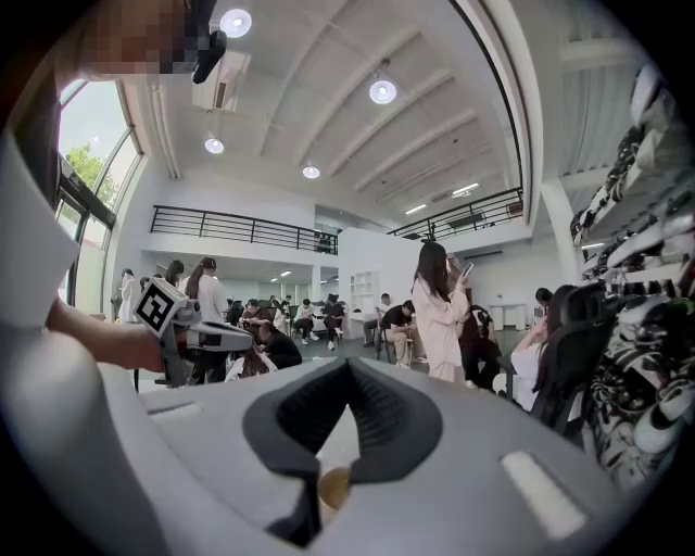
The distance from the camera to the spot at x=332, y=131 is 14.4 ft.
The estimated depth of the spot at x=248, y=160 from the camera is 15.5 ft.
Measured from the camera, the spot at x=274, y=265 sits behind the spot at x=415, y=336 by 8.6 ft.
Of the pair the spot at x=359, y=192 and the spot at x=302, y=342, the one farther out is the spot at x=359, y=192.
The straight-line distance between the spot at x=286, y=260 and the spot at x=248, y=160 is 13.6 ft.
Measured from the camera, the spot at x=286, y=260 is 16.7 ft away.
